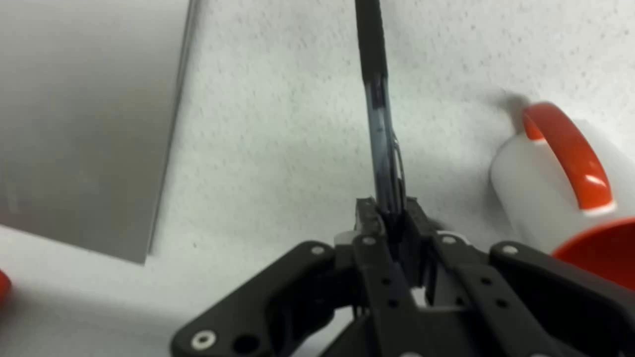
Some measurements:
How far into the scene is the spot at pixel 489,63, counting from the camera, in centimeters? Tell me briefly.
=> The range from the camera to the spot at pixel 489,63 is 23.8 centimeters.
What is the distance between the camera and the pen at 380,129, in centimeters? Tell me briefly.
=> The range from the camera to the pen at 380,129 is 15.4 centimeters.
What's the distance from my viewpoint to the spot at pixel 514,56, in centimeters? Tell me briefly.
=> The z-distance from the camera to the spot at pixel 514,56 is 23.4 centimeters.
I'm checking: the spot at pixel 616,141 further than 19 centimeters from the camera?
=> Yes
